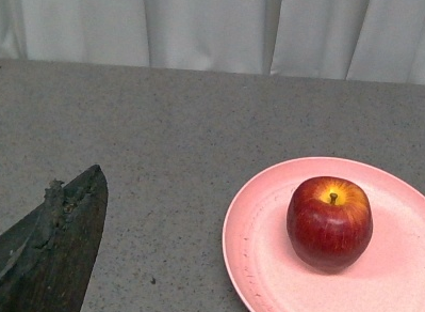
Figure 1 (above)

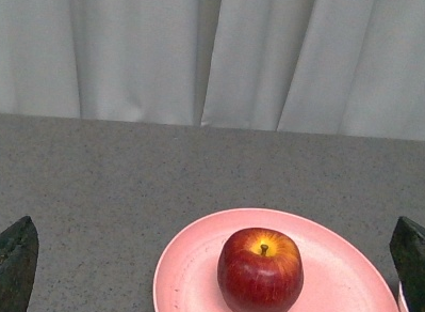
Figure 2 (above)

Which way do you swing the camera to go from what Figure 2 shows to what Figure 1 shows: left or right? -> left
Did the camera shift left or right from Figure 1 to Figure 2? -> right
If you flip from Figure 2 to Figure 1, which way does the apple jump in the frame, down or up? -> up
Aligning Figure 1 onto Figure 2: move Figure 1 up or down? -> down
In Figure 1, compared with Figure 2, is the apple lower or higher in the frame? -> higher
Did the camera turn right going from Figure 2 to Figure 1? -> no
